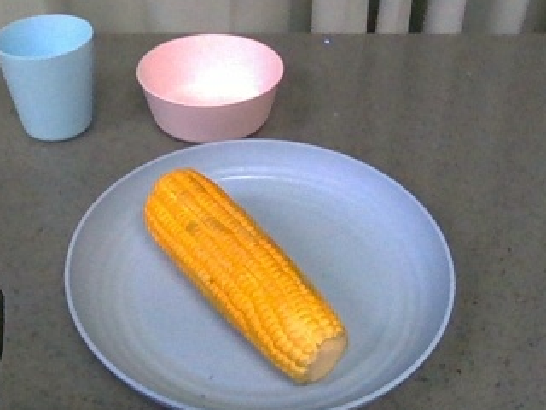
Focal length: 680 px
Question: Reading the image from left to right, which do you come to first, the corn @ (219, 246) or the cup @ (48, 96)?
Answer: the cup

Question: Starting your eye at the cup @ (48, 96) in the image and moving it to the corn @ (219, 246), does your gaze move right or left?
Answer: right

